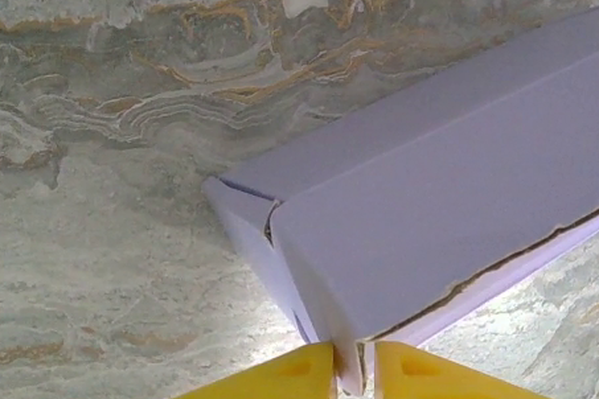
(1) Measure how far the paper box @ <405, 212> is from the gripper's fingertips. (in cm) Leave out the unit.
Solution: 3.6
